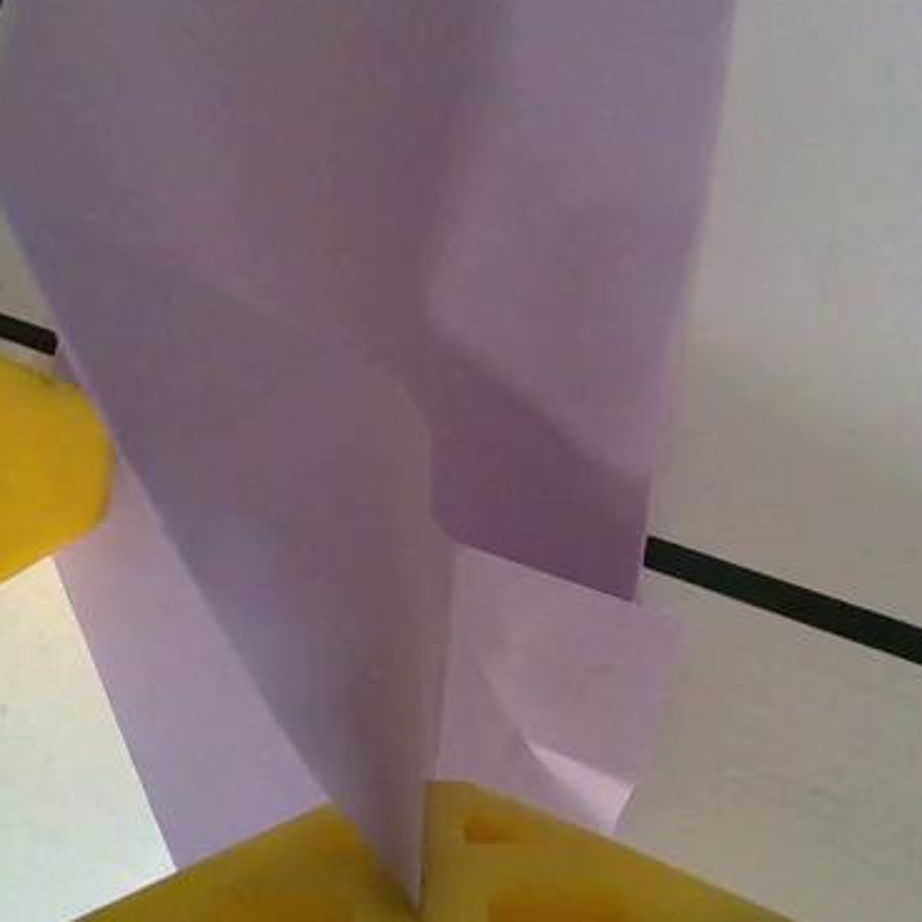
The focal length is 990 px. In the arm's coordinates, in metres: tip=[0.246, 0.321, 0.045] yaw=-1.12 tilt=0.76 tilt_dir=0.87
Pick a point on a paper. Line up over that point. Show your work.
Paper: at (354, 131)
Where the gripper would land: (509, 802)
Offset right in the picture ≈ -0.019 m
Offset up in the picture ≈ 0.095 m
Picture right, in the arm's axes = (cos(yaw), sin(yaw)) = (cos(-1.12), sin(-1.12)) = (0.436, -0.900)
Picture up, in the arm's axes = (-sin(yaw), cos(yaw)) = (0.900, 0.436)
Move = offset right × picture right + offset up × picture up = -0.019 × (0.436, -0.900) + 0.095 × (0.900, 0.436) = (0.077, 0.059) m
Goal = tip + move = (0.246, 0.321) + (0.077, 0.059) = (0.323, 0.380) m
Length of the move = √(0.077² + 0.059²) = 0.097 m
Already lined up (within 0.02 m)? 0.097 ≥ 0.02, so no
